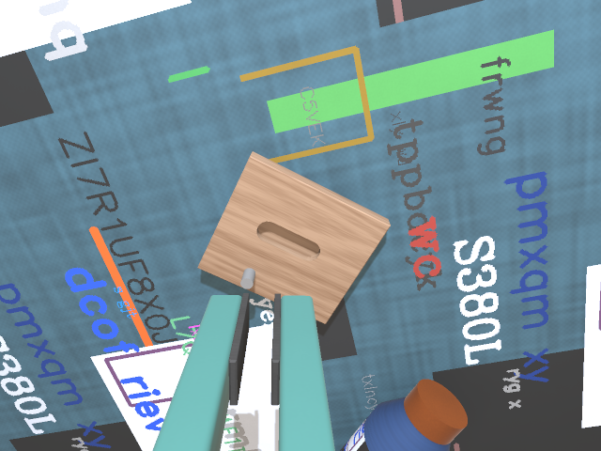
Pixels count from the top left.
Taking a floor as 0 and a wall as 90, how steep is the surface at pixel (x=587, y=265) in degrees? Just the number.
0
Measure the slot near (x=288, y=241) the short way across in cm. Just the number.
1
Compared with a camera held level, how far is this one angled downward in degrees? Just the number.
66
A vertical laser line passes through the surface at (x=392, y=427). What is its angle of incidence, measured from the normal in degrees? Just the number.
72
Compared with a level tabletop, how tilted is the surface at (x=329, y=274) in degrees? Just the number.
0
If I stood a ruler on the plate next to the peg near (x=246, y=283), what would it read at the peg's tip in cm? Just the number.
1
